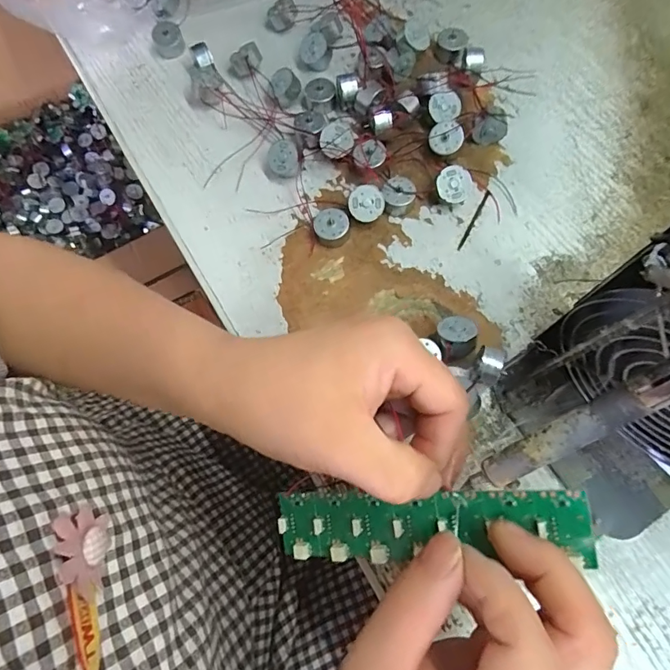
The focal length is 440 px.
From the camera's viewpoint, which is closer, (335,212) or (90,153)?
(335,212)

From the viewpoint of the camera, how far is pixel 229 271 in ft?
0.991

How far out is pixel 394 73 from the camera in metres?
0.331

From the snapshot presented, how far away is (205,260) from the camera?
305 mm

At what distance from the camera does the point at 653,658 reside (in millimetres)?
223

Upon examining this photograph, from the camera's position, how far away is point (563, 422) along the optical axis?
15.5 centimetres

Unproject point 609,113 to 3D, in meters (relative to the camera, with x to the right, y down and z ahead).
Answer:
(0.206, -0.166, 0.329)

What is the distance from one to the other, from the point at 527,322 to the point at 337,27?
274 mm

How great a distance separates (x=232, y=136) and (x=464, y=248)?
0.192 m

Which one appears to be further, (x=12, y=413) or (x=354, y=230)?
(x=354, y=230)

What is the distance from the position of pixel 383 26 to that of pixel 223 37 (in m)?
0.138

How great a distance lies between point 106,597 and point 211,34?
1.359 ft

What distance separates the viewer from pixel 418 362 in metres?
0.174

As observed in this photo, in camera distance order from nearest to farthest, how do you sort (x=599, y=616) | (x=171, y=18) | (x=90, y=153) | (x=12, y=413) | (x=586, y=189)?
(x=599, y=616), (x=12, y=413), (x=586, y=189), (x=171, y=18), (x=90, y=153)

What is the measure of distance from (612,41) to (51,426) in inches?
18.58

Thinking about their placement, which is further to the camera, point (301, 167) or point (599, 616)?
point (301, 167)

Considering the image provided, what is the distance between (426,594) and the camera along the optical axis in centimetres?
16.4

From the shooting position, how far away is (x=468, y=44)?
0.336 m

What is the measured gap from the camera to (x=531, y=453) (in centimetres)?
16.2

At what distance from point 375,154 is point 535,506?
0.787 ft

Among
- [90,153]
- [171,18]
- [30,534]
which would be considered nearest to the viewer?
[30,534]

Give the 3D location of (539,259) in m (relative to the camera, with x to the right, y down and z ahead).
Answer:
(0.136, -0.051, 0.294)

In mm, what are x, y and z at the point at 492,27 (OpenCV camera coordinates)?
(129, -252, 359)
